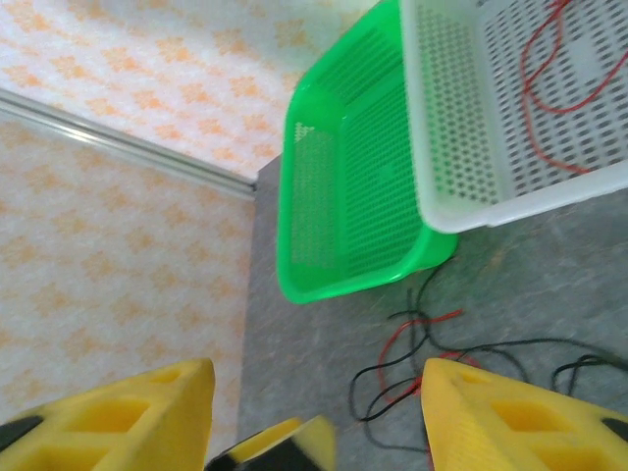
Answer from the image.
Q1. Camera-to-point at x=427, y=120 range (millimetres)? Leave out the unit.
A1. 384

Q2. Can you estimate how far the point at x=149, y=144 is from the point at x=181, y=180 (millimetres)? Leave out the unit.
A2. 101

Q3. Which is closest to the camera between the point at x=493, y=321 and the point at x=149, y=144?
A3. point at x=493, y=321

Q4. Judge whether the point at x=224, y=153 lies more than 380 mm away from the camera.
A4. yes

